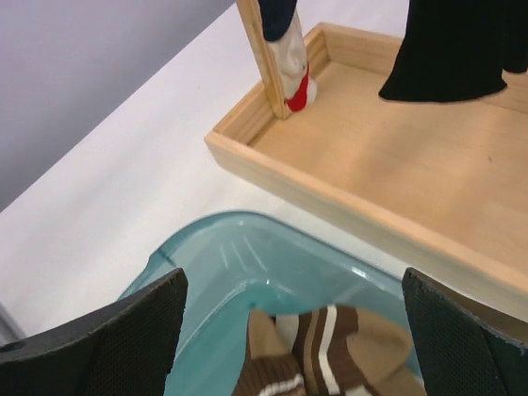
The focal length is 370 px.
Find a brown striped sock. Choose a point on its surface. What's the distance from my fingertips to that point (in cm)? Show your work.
Where the fingertips would meet: pixel (293, 278), depth ≈ 14.9 cm
Brown striped sock: pixel (347, 348), depth ≈ 29.6 cm
Forward = object depth - fingertip depth = 29.6 - 14.9 = 14.7 cm
Right of the fingertips ≈ 4.2 cm
Down from the fingertips ≈ 7.7 cm
Total distance = √(forward² + right² + down²) = √(14.7² + 4.2² + 7.7²) = 17.1 cm
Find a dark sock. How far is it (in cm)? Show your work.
Position in the image: (449, 58)
Edge pixels: (399, 51), (503, 51)
Span in pixels = 503 - 399 = 104 px
Physical span ≈ 5.9 cm
Depth = focal length · physical span / span in pixels = 370 · 5.9 / 104 = 21.0 cm
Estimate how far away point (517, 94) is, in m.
0.390
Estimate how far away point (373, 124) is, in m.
0.442
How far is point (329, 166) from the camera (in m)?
0.425
